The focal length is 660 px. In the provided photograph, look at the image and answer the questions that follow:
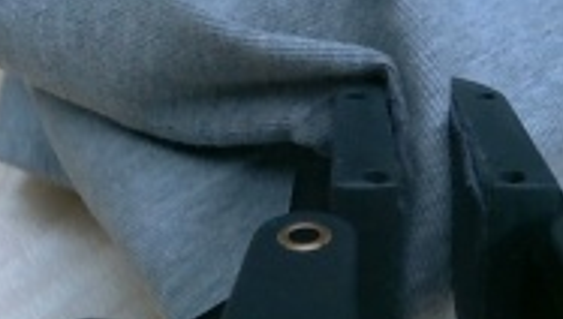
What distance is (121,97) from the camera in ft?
0.366

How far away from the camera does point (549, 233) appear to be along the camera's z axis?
0.070m

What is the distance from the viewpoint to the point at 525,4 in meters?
0.123

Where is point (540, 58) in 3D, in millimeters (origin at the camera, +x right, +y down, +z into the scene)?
(47, -18, 114)

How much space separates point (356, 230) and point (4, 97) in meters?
0.115

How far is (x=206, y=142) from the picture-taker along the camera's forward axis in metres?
0.112

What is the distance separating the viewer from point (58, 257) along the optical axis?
163mm

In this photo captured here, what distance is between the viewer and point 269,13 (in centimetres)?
10.2

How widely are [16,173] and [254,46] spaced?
98mm

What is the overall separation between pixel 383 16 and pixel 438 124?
0.063 feet

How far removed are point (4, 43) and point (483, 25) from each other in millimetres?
87

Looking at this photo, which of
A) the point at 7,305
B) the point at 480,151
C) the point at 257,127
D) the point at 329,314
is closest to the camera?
the point at 329,314

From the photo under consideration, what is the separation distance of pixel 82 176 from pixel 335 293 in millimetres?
74

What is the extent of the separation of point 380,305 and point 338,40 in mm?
45

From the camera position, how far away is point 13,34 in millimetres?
119

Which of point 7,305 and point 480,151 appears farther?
point 7,305

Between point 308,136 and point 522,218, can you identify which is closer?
point 522,218

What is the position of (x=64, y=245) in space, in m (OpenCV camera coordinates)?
(-0.051, 0.020, 0.164)

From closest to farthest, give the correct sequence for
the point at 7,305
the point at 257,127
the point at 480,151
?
the point at 480,151
the point at 257,127
the point at 7,305

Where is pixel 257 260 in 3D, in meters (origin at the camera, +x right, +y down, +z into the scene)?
(-0.002, 0.010, 0.070)

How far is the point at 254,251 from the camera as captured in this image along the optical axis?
2.79 inches

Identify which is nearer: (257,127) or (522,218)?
(522,218)

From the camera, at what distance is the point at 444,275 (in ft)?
0.303
